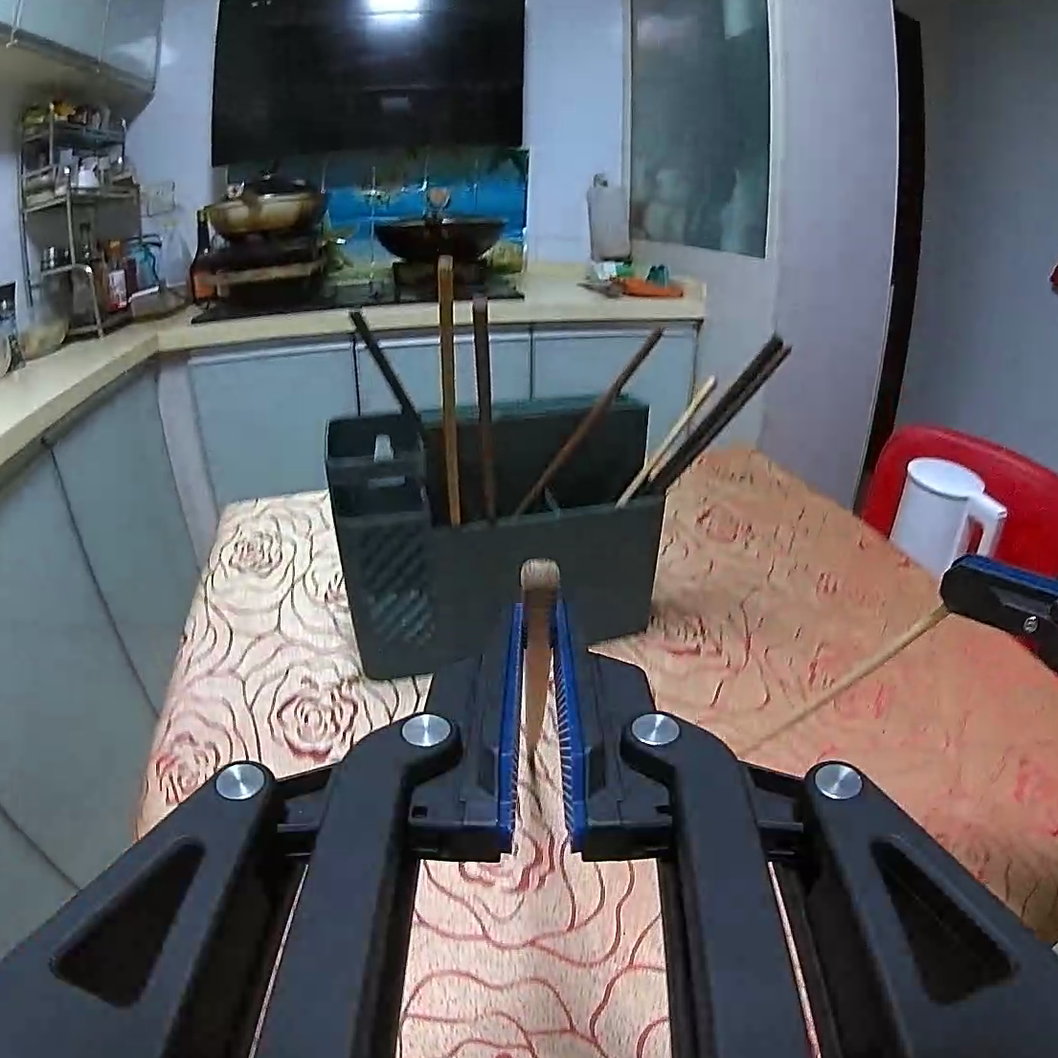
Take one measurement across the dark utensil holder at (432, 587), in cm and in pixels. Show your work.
Real span ≈ 20.3 cm
Opposite edges: (340, 552), (663, 501)
Apparent span = √((663 - 340)² + (552 - 501)²) = 327 px
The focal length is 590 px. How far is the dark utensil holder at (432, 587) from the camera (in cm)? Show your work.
Depth = focal length × real span / apparent span = 590 × 20.3 / 327 = 36.6 cm
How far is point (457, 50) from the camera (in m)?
1.263
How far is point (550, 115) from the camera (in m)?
1.493
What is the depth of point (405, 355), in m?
1.162
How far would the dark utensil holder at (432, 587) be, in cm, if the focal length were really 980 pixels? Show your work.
Depth = focal length × real span / apparent span = 980 × 20.3 / 327 = 60.8 cm
